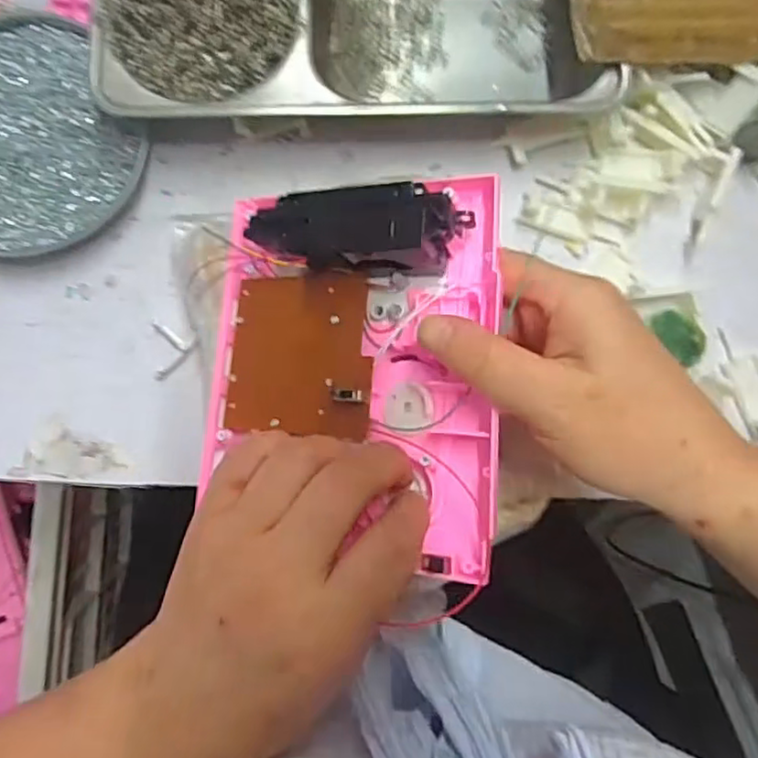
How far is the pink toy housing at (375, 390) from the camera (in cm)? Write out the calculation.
Opposite edges: (438, 178), (438, 579)
True size ≈ 17.6 cm
Size in pixels = 579 − 178 = 401 px
Focal length ≈ 650 px
Depth = focal length × true size / size in pixels = 650 × 17.6 / 401 = 28.5 cm
